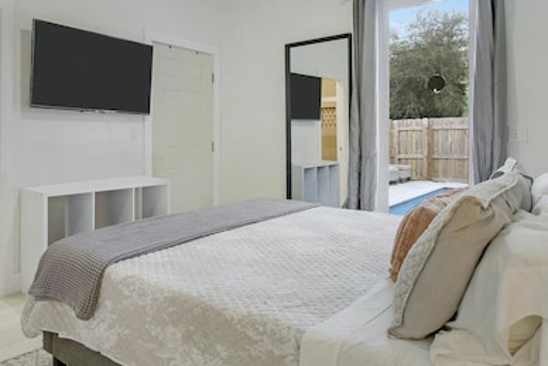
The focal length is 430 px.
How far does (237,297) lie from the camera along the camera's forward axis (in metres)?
1.37

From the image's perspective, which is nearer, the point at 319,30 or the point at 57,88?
the point at 57,88

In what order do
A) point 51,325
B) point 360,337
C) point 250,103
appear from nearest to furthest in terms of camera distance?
point 360,337 → point 51,325 → point 250,103

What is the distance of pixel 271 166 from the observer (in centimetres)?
449

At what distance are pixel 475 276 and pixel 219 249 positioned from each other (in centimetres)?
107

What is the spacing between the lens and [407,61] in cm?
375

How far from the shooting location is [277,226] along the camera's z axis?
93.7 inches

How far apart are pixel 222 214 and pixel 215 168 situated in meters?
2.29

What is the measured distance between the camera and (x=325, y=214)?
275 centimetres

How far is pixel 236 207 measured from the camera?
2.80m

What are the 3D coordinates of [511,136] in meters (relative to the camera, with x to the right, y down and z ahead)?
(1.63, -0.34, 3.21)

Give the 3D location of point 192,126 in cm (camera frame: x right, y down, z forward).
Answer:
(-88, -61, 454)

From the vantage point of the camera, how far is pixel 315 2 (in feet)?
13.2

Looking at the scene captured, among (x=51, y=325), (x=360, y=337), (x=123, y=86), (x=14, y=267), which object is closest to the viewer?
(x=360, y=337)

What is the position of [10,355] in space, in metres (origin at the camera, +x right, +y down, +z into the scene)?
(-1.38, 0.90, 2.20)

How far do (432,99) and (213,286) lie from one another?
2.88 m

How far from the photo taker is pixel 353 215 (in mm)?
2712

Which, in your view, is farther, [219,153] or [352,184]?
[219,153]

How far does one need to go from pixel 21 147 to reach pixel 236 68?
2.38 meters

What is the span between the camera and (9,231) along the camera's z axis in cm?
299

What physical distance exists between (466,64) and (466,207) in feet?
9.00

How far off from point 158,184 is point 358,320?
267 cm

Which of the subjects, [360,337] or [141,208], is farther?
[141,208]
